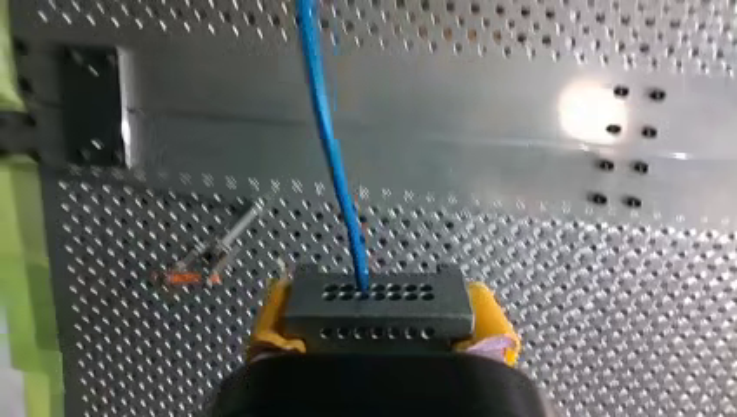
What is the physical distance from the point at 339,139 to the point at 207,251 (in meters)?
0.16

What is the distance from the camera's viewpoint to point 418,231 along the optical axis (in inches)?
18.82

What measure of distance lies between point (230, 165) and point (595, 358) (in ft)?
1.28

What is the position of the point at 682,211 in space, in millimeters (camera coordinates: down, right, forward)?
(-11, 274, 463)

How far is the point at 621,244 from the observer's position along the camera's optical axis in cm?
47.4

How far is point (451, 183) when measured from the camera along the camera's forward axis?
463 millimetres

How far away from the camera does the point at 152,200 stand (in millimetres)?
476

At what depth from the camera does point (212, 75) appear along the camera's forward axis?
1.450 feet

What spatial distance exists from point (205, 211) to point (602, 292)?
1.225 feet

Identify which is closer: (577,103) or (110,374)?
(577,103)

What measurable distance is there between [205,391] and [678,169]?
491 mm

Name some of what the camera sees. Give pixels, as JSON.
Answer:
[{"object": "blue cable", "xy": [327, 148]}, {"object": "dark connector", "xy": [374, 301]}]

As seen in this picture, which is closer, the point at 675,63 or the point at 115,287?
the point at 675,63

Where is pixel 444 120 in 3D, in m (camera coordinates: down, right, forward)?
(-0.088, 0.063, 0.447)

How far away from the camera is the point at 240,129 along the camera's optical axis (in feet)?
1.49

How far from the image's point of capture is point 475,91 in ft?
1.44

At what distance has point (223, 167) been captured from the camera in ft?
1.53

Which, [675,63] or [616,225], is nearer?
[675,63]
